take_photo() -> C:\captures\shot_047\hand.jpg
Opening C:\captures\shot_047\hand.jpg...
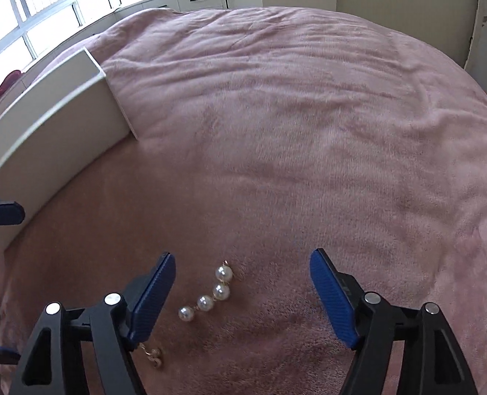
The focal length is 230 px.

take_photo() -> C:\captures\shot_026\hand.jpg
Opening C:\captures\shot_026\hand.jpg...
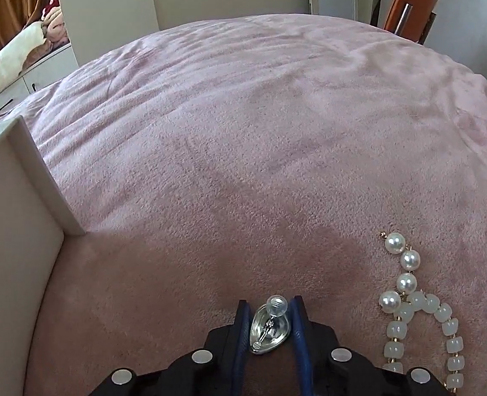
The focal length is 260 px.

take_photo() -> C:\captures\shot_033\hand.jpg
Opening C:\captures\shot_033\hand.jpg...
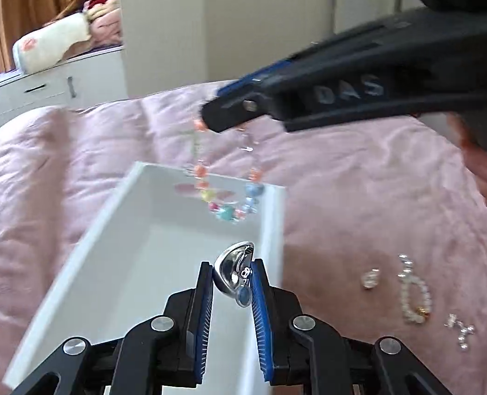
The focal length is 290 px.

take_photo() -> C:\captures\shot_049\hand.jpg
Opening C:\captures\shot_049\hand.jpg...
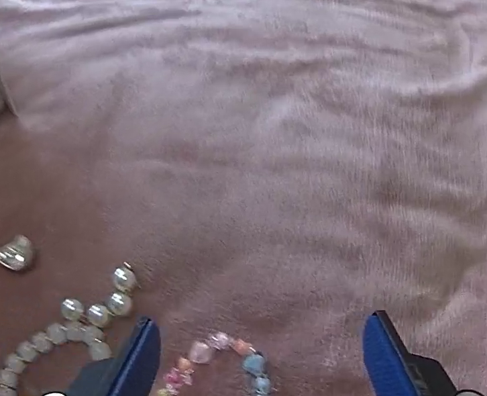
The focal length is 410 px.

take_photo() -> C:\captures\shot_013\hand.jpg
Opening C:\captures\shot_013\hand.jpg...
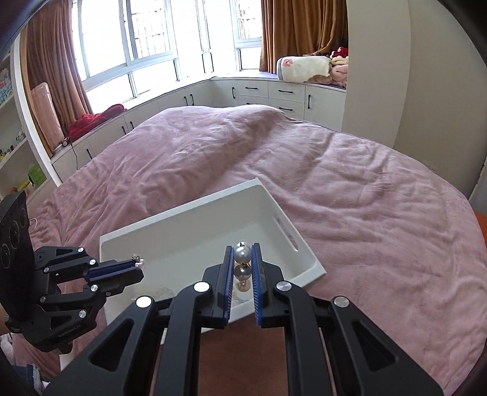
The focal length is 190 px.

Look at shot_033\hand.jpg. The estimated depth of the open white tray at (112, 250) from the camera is 27.2 cm.
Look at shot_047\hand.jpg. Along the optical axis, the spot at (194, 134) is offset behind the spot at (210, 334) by 9.2 cm.
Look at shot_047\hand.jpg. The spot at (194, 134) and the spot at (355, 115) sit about 17.5 cm from each other.
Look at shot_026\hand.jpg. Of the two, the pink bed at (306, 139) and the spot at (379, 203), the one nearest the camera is the spot at (379, 203).
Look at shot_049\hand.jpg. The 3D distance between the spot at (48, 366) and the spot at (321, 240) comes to 16.0 cm.
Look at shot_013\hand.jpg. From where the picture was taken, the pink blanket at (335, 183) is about 43.9 cm away.
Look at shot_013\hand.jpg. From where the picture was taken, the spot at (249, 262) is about 11.1 cm away.
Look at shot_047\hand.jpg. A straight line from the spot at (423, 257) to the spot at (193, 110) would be 28.2 cm long.
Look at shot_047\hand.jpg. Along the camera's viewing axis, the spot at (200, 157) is 21.2 cm out.
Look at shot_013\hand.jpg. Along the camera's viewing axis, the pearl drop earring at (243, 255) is 11.1 cm out.
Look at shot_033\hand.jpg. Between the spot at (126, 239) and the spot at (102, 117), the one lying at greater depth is the spot at (102, 117).
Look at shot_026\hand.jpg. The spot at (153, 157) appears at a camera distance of 19.4 cm.
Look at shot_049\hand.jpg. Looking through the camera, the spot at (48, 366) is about 18.5 cm away.
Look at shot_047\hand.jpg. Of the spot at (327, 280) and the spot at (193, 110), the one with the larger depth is the spot at (193, 110).
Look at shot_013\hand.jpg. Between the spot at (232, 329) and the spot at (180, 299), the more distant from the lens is the spot at (232, 329).
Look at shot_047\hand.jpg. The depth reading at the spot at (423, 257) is 13.2 cm.
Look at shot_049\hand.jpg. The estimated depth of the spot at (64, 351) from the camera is 18.9 cm.
